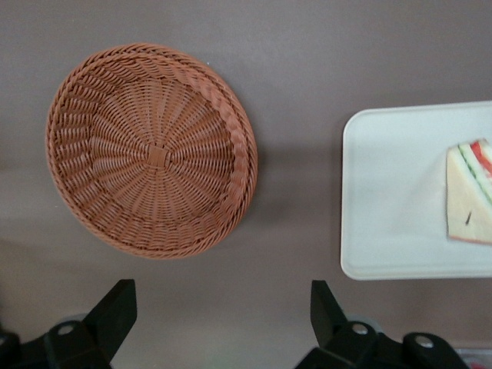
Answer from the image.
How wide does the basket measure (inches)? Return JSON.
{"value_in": 11.4}
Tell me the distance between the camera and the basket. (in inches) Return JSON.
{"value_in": 17.4}
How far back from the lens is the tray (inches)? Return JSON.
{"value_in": 18.2}
